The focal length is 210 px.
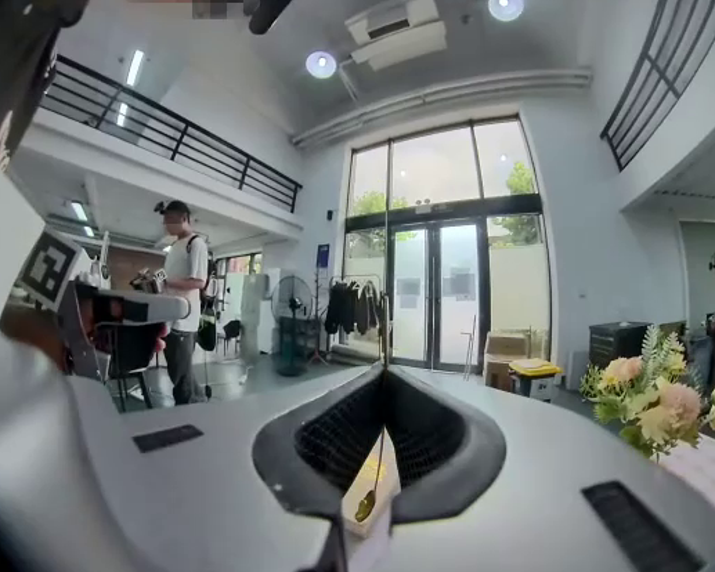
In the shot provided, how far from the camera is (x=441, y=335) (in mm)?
2963

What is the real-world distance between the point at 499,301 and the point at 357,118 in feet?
13.741

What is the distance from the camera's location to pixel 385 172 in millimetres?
3630

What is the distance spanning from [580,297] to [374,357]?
120.38 inches

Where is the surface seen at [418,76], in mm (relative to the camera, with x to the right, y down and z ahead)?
(1063, -4115, 2792)

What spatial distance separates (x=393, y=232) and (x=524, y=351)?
8.829 ft

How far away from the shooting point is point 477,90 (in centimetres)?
217.7

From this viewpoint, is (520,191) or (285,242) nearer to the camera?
(520,191)

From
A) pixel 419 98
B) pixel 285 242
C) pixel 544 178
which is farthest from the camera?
pixel 285 242

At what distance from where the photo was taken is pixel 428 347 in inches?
120.91

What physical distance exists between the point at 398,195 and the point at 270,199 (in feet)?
8.378

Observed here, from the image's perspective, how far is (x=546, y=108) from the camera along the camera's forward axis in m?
1.799

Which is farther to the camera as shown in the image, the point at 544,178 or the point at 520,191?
the point at 520,191

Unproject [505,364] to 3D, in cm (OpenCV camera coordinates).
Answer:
(150.8, 86.1, 179.8)

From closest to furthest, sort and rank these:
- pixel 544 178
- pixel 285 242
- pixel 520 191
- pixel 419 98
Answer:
pixel 544 178 → pixel 520 191 → pixel 419 98 → pixel 285 242

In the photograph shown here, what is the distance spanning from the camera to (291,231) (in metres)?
4.092

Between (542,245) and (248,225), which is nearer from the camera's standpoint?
(542,245)

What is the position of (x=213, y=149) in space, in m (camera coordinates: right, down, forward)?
(-2.526, -2.204, 2.791)

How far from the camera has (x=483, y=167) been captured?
8.688 ft

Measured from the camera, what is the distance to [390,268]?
3.472 metres

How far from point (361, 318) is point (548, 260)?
9.329 feet

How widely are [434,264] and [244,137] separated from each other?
4.214m

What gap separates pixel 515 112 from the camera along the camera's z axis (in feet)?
7.308
